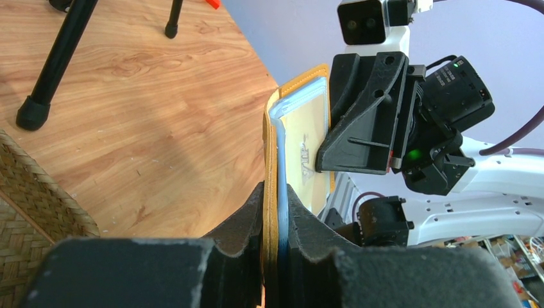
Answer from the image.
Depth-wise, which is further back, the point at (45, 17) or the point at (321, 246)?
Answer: the point at (45, 17)
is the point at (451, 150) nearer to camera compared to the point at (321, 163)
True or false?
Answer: false
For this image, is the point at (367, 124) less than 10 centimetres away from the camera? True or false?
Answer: false
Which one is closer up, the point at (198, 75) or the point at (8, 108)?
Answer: the point at (8, 108)
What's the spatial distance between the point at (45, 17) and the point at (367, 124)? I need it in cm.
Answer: around 35.1 centimetres
